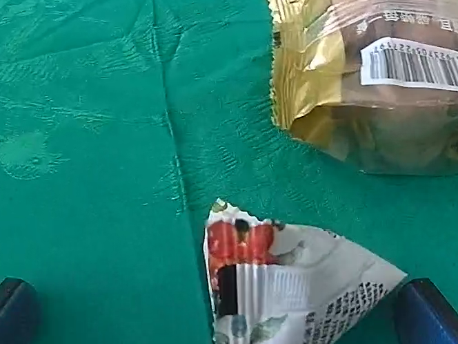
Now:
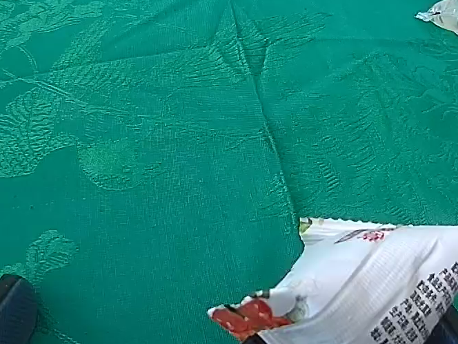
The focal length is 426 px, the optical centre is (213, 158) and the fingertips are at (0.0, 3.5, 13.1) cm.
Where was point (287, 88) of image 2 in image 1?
[194, 73]
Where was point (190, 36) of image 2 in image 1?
[109, 28]
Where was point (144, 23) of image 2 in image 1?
[70, 18]
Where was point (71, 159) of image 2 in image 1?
out of view
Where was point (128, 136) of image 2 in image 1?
[41, 128]
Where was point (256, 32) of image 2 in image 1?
[173, 19]
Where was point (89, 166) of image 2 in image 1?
[4, 157]
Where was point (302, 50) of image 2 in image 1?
[216, 34]
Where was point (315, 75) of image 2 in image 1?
[225, 59]
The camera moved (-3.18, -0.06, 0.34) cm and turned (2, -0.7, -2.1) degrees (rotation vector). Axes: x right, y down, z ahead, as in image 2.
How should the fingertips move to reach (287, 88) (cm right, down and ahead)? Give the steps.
In image 1: (194, 73)
Lens distortion: small
Corrected for the turn = (194, 73) rotated by (-2, 0.7, 2.1) degrees = (202, 88)
Disparity in x = 202 - 287 = -85 px
Pixels from centre = 202 - 213 = -11 px
Depth = (focal length × move right - pixels from centre × move ahead) / disparity = (426 × (-3.18) - (-11) × 0.34) / (-85) = (-1354.68 - (-3.74)) / (-85) = -1350.94 / (-85) = 15.9 cm
Right of the camera = (x - centre x) × depth / focal length = (287 - 213) × 15.9 / 426 = 2.8 cm
Down from the camera = (y - centre y) × depth / focal length = (88 - 158) × 15.9 / 426 = -2.6 cm
Offset = (right, down, depth) - fingertips = (2.8, -2.6, 15.9) - (0.0, 3.5, 13.1) = (2.8, -6.1, 2.8) cm
Between the fingers? no
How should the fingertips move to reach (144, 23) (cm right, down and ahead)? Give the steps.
In image 1: (70, 18)
Lens distortion: too large to triangulate
Depth by eye ≈ 18.3 cm
Right of the camera ≈ -3.1 cm
Down from the camera ≈ -6.1 cm
Offset = (right, down, depth) - fingertips = (-3.1, -6.1, 18.3) - (0.0, 3.5, 13.1) = (-3.1, -9.6, 5.2) cm
Between the fingers? no
